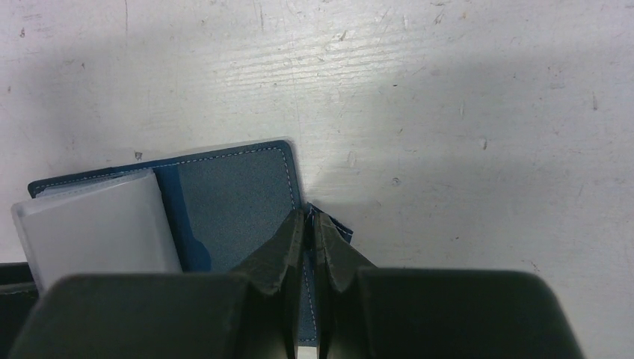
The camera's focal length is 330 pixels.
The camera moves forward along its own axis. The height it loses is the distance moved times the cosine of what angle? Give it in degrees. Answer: 20 degrees
